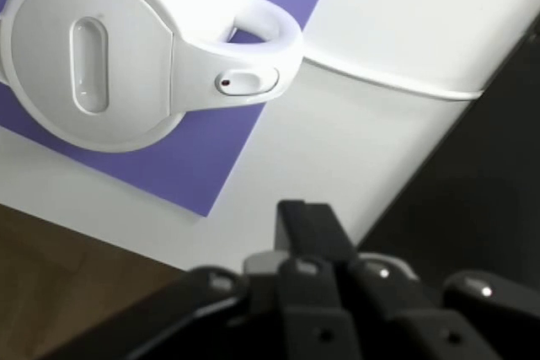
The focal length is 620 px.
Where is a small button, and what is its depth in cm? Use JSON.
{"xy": [247, 82], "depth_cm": 35.7}
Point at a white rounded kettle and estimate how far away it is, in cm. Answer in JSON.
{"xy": [104, 46], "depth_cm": 35.3}
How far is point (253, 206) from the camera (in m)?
0.61
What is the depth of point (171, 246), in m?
0.66
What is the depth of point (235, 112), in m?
0.56
